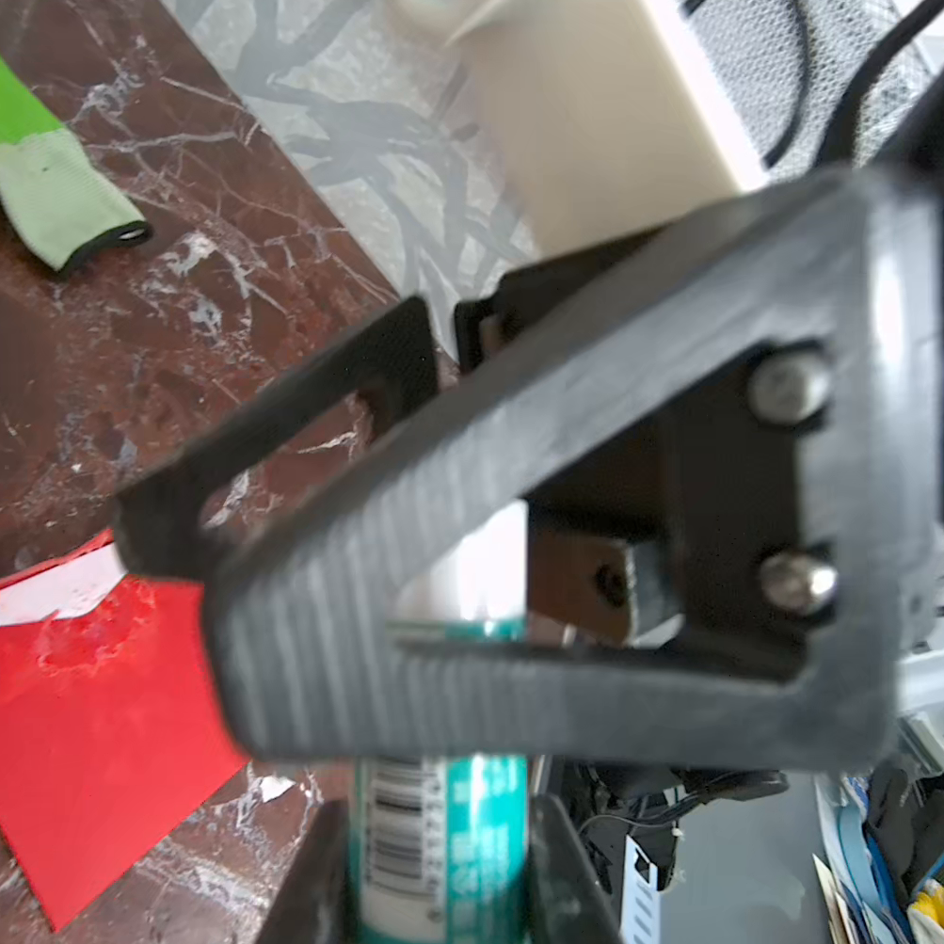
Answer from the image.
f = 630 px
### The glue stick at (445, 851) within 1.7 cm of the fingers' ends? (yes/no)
No

